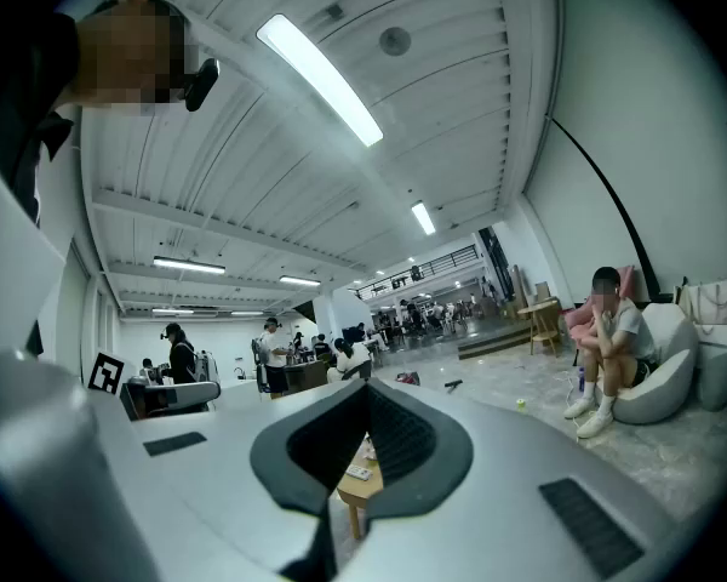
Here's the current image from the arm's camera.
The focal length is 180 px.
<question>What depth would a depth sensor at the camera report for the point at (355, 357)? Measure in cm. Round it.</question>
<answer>243 cm.</answer>
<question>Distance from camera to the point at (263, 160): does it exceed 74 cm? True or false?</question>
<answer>True.</answer>
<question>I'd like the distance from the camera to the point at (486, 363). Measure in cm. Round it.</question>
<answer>258 cm.</answer>
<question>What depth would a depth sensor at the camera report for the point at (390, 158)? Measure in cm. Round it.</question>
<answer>185 cm.</answer>
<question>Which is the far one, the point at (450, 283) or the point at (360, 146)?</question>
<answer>The point at (450, 283).</answer>
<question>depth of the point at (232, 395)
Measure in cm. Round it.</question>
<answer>282 cm.</answer>
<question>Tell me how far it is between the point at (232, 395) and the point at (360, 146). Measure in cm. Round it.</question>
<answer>451 cm.</answer>
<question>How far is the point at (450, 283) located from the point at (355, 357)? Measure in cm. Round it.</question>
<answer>402 cm.</answer>
